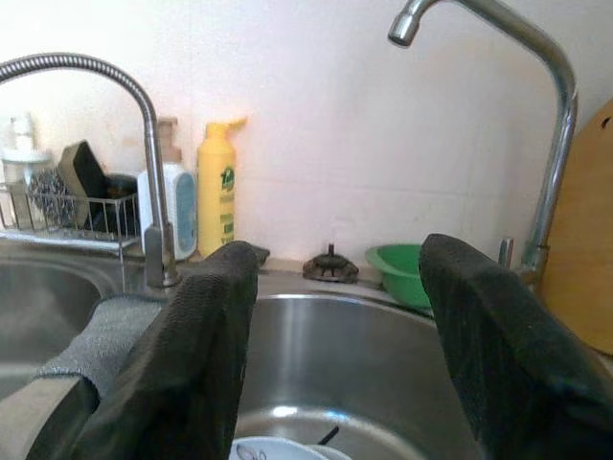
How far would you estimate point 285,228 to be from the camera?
565 mm

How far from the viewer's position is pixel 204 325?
0.203 ft

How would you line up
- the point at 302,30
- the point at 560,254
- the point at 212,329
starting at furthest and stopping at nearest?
the point at 302,30
the point at 560,254
the point at 212,329

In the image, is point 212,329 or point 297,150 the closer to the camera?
point 212,329

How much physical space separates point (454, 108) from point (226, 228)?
13.65 inches

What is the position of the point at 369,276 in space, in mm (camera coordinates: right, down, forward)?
(85, 71, 525)

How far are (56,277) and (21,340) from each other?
0.314 ft

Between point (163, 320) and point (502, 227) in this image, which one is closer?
point (163, 320)

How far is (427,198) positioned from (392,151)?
8.2cm

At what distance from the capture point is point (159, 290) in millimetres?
438

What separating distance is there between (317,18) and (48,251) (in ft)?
1.592

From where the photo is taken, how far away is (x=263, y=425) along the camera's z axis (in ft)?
1.461

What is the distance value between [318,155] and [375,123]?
0.089 meters

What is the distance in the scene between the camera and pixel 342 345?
45.7cm

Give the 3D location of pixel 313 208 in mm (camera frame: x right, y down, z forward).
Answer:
(11, -22, 555)

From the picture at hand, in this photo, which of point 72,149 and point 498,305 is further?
point 72,149

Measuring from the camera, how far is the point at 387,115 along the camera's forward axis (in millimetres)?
522

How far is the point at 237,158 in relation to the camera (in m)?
0.548

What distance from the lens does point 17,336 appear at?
0.510 m

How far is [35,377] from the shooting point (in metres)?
0.305

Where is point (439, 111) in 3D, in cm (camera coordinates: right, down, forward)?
(17.7, -14.9, 51.4)

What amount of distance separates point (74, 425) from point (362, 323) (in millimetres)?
291

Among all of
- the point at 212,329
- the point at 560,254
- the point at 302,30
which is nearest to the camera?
the point at 212,329
